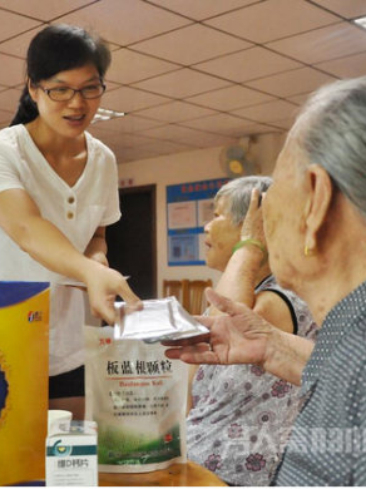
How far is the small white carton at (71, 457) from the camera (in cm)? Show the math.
Edge pixels: (71, 420), (71, 486)
Physical size ~ 8.4 cm
Size in the image = 486 - 420 = 66 px
Focal length ~ 590 px
Distance from the camera = focal length * physical size / size in the image = 590 * 8.4 / 66 = 75.1 cm
